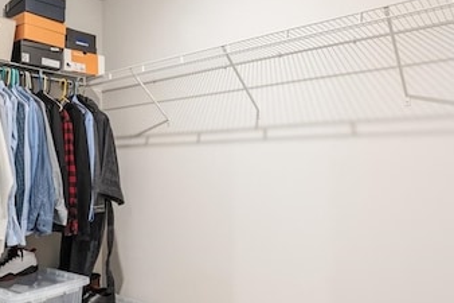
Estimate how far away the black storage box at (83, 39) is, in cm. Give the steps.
Opposite edges: (65, 37), (96, 44)
Physical size ≈ 21.5 cm
Size in pixels = √((96 − 65)² + (44 − 37)²) = 32 px
Focal length ≈ 390 px
Depth = focal length × physical size ÷ size in pixels = 390 × 21.5 ÷ 32 = 262.0 cm
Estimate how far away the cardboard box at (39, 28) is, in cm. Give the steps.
Opposite edges: (13, 19), (66, 29)
Physical size ≈ 32.4 cm
Size in pixels = √((66 − 13)² + (29 − 19)²) = 54 px
Depth = focal length × physical size ÷ size in pixels = 390 × 32.4 ÷ 54 = 234.0 cm
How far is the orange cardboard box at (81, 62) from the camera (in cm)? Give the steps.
Opposite edges: (63, 59), (104, 67)
Physical size ≈ 27.6 cm
Size in pixels = √((104 − 63)² + (67 − 59)²) = 42 px
Depth = focal length × physical size ÷ size in pixels = 390 × 27.6 ÷ 42 = 256.3 cm
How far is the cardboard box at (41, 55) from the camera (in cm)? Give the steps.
Opposite edges: (12, 49), (63, 60)
Physical size ≈ 31.4 cm
Size in pixels = √((63 − 12)² + (60 − 49)²) = 52 px
Depth = focal length × physical size ÷ size in pixels = 390 × 31.4 ÷ 52 = 235.5 cm
